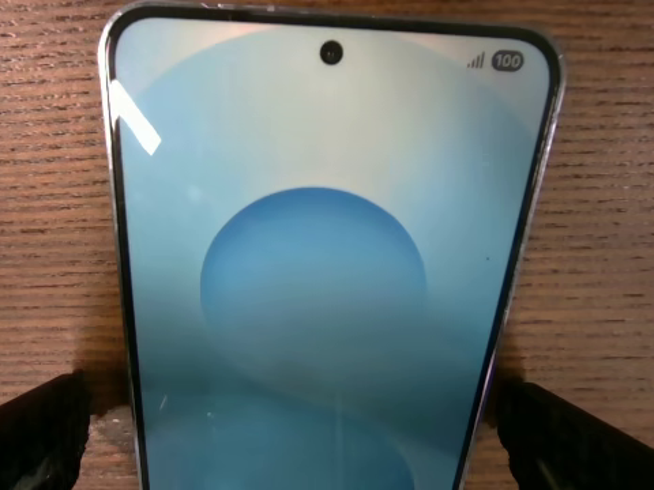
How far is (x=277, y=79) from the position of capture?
0.231 feet

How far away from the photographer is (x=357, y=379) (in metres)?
0.090

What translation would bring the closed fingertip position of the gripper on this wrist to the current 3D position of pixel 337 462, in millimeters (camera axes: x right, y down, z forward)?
(8, 14, 2)

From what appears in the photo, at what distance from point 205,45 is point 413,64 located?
0.109 feet

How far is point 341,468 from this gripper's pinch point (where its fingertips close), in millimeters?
18

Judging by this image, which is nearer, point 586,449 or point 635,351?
point 586,449

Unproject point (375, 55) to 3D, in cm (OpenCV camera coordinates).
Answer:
(0.8, -3.0, 7.1)

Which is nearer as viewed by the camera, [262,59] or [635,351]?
[262,59]

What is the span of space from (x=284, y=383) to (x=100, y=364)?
41mm

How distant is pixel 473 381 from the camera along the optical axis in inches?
3.63

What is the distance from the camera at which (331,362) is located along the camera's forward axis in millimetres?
89

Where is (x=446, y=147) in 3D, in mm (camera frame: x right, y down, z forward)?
(20, -16, 76)

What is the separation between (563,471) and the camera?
81 millimetres

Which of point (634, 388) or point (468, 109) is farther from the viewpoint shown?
point (634, 388)

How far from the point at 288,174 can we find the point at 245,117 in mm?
12

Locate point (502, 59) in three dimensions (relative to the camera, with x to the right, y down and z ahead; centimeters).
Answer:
(2.9, -3.0, 7.3)

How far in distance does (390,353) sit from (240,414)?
34mm

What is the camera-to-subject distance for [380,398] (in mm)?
92

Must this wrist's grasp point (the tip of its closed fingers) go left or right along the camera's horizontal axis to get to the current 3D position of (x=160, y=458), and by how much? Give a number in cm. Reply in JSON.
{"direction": "left", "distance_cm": 3.1}

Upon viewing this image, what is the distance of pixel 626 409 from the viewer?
0.333ft

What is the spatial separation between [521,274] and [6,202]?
0.331 feet

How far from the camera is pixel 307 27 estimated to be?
6.9 centimetres

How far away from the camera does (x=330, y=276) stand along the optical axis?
3.25 inches

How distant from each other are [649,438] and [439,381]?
5.5 centimetres
